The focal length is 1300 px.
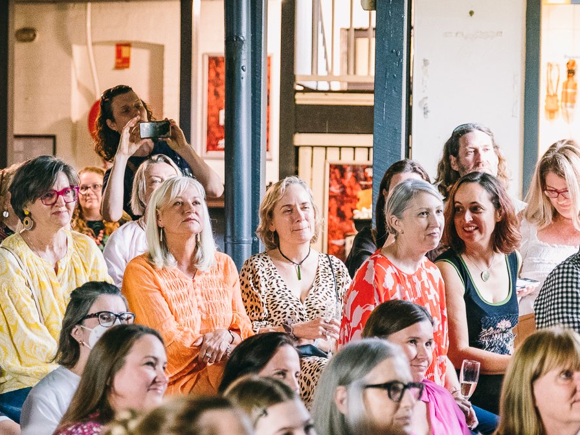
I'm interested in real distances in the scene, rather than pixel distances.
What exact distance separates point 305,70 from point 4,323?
4706mm

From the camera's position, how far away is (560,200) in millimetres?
5309

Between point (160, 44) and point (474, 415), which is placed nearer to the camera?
point (474, 415)

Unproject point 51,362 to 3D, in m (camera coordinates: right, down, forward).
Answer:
(-0.85, 0.52, 4.60)

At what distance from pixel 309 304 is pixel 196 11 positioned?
9.50 meters

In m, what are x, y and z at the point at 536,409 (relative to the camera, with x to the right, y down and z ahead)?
(0.62, 0.48, 3.25)

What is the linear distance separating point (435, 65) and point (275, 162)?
550cm

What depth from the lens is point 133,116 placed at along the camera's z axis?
602 cm

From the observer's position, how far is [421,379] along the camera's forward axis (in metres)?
3.78

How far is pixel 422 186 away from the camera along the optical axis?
4612 mm

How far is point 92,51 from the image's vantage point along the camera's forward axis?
15.5m

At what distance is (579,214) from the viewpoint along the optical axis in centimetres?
492

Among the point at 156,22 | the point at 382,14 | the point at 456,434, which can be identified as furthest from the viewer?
the point at 156,22

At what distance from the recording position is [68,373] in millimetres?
3991

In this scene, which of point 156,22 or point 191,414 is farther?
point 156,22

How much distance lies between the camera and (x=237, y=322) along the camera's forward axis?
4.71 meters

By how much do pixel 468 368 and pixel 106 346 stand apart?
1162 millimetres

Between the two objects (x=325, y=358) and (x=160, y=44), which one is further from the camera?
(x=160, y=44)

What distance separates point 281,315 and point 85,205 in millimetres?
2978

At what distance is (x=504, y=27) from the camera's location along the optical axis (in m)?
7.46

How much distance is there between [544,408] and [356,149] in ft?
21.8

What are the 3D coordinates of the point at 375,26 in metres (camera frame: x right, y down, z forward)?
(0.41, -0.90, 6.25)

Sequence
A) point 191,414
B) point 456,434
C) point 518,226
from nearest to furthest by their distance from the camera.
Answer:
1. point 191,414
2. point 456,434
3. point 518,226
